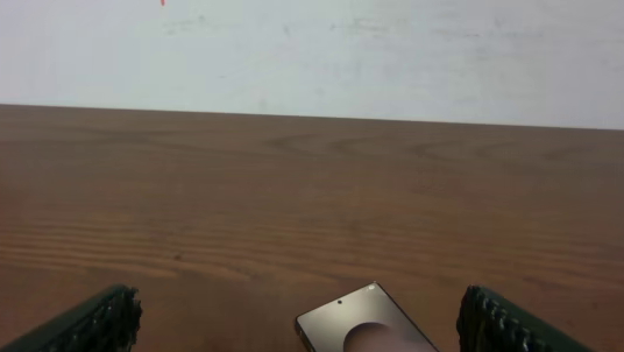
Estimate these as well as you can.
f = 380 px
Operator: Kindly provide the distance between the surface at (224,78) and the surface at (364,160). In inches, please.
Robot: 10.9 in.
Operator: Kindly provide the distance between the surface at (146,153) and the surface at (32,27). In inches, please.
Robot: 11.8 in.
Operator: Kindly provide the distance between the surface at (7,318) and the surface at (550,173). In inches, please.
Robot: 22.9 in.
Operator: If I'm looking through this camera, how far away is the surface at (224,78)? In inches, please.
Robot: 24.2 in.
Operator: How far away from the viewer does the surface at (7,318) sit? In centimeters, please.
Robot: 26.8 cm.
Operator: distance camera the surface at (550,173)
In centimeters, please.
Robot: 48.8 cm.
